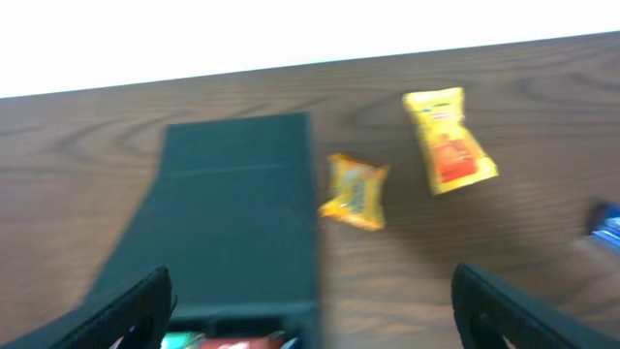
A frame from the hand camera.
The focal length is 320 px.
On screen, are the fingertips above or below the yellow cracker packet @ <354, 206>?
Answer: Below.
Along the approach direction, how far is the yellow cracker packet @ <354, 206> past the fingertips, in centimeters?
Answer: 22.1 centimeters.
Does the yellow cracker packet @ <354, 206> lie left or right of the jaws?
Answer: Right.
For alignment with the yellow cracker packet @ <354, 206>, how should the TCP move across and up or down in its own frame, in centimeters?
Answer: Right: 4.9 centimeters and down: 10.2 centimeters.
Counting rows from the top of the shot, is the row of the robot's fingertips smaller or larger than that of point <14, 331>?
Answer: Smaller.
